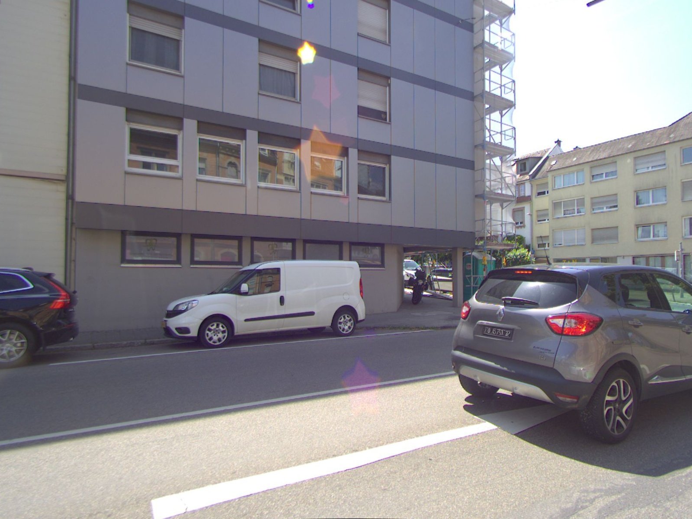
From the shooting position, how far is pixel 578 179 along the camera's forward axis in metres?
43.0

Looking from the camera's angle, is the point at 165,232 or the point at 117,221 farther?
the point at 165,232

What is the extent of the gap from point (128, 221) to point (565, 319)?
1065 cm

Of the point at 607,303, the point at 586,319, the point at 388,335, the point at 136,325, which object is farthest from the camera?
the point at 136,325

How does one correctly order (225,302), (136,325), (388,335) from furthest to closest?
(136,325), (388,335), (225,302)

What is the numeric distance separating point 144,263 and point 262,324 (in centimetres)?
448

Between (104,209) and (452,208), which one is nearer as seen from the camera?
(104,209)

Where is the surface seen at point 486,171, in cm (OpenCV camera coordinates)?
(574, -346, 1724)

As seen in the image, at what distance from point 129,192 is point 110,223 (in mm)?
903

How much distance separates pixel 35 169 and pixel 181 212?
134 inches

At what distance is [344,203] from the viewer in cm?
1428

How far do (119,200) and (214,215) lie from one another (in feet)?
7.85

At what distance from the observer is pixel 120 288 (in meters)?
11.4

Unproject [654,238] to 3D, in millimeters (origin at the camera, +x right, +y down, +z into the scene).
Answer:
(27012, -1774, 36606)

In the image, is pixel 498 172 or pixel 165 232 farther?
pixel 498 172

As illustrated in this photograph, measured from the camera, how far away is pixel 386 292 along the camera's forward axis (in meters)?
15.6

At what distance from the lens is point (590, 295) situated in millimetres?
3804

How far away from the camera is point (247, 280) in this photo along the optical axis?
9.32m

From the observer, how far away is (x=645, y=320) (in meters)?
4.07

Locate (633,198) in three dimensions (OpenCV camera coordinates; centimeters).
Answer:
(2643, -540, 3848)

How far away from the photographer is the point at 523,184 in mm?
50882

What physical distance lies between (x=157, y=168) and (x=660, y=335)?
460 inches

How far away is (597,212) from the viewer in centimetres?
4078
